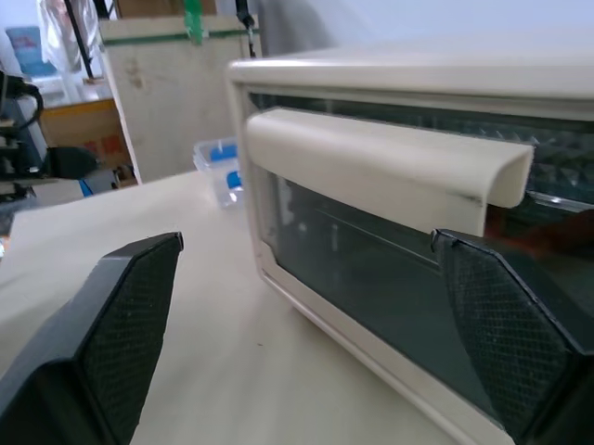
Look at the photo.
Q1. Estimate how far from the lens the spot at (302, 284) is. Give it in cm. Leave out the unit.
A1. 26.8

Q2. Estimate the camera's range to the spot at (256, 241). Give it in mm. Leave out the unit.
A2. 293

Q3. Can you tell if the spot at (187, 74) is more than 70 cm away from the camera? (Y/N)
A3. Y.

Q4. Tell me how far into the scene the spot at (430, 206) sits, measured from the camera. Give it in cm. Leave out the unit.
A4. 11.9

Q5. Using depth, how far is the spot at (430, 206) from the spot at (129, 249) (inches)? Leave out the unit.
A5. 3.6

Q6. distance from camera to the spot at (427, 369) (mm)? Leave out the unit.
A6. 191

